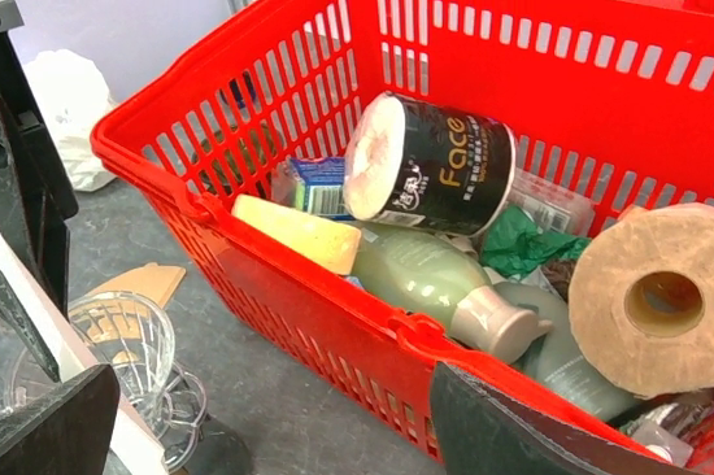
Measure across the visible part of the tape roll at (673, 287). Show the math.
True size ~ 11.1 cm
Opposite edges: (660, 209), (688, 390)
Size in the image = sqrt((688 - 660)**2 + (390 - 209)**2) = 183 px
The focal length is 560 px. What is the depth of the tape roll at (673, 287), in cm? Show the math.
Depth = focal length * true size / size in the image = 560 * 11.1 / 183 = 34.0 cm
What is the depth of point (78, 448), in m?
0.120
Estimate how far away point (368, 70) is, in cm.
56.3
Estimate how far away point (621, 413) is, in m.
0.386
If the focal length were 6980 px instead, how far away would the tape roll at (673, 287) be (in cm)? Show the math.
Depth = focal length * true size / size in the image = 6980 * 11.1 / 183 = 423.4 cm
